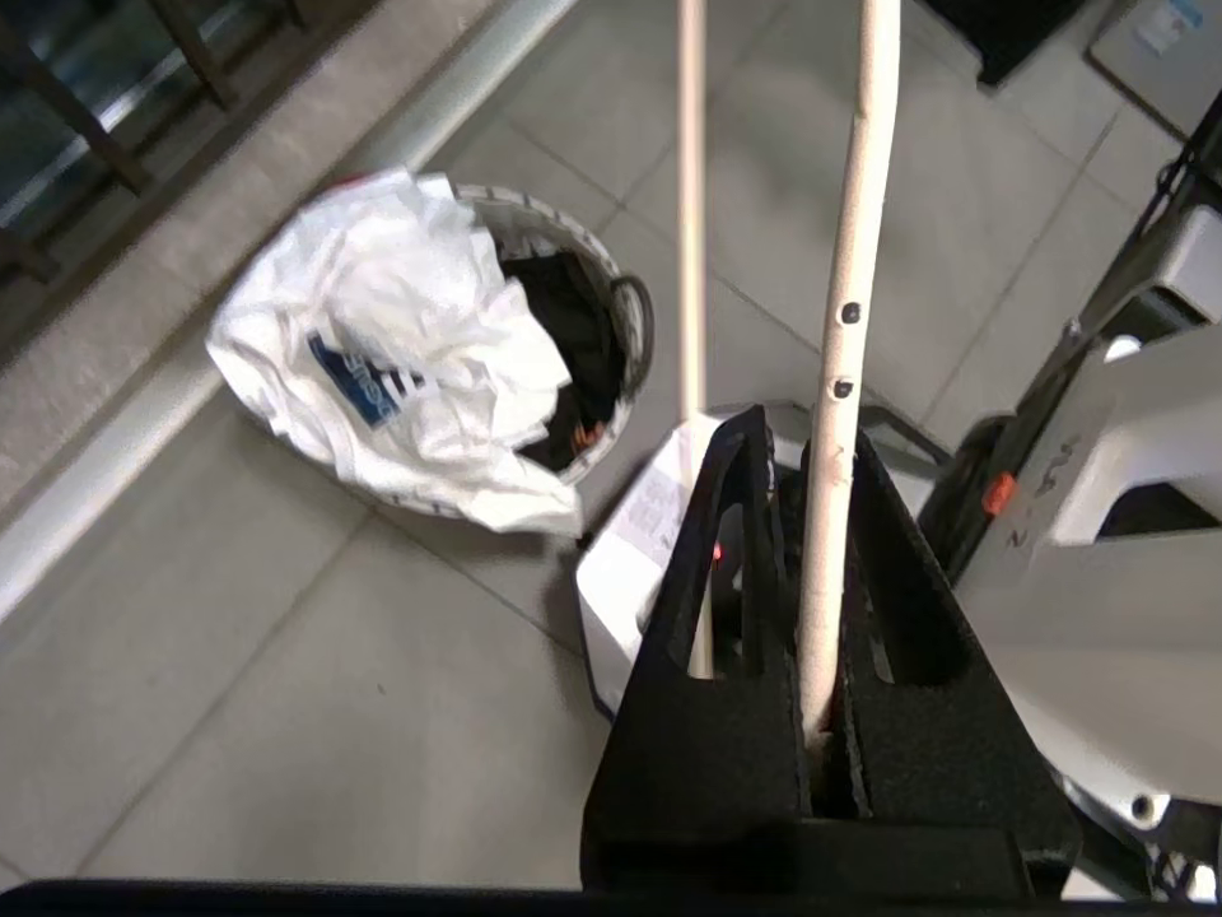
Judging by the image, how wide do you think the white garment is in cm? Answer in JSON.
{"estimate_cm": 27.8}
